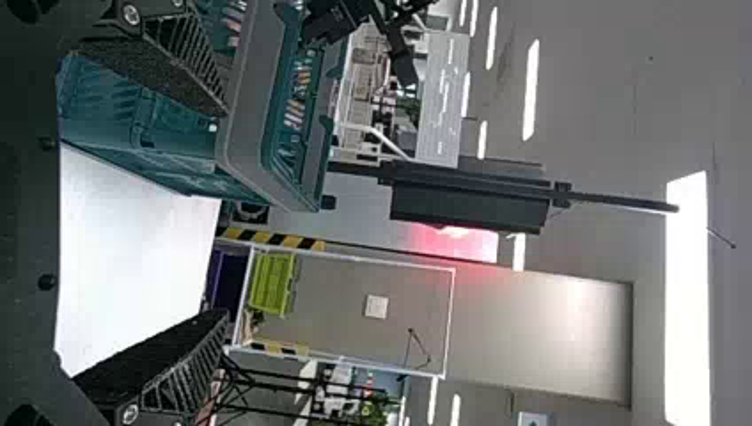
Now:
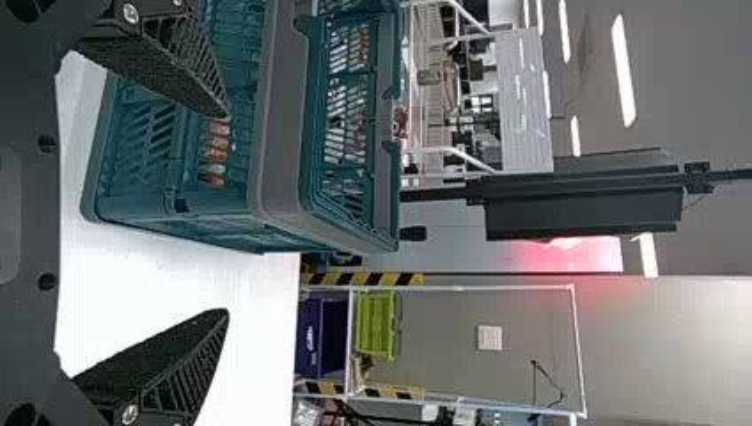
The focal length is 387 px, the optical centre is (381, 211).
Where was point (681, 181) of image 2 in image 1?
[550, 195]
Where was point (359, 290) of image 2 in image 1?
[260, 248]
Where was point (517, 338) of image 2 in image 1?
[400, 309]
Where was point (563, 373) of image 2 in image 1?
[433, 342]
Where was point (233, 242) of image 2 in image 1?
[166, 179]
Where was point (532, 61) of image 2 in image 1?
[458, 62]
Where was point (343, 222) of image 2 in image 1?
[286, 181]
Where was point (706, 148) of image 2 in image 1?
[577, 169]
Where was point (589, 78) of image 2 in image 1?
[503, 89]
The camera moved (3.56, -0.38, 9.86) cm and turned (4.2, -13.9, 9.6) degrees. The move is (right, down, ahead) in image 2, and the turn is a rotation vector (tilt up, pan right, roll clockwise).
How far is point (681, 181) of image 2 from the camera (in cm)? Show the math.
Match in image 1: (550, 195)
Lens distortion: small
With the camera's turn undone = (550, 195) rotated by (-4.2, 13.9, -9.6) degrees = (673, 182)
Shift in x = 673 − 681 = -8 px, too small to triangulate
Depth ≈ 135.2 cm
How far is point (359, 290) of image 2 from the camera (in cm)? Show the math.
Match in image 1: (260, 248)
Lens distortion: small
With the camera's turn undone = (260, 248) rotated by (-4.2, 13.9, -9.6) degrees = (366, 286)
Shift in x = 366 − 359 = 7 px, too small to triangulate
Depth ≈ 206.4 cm
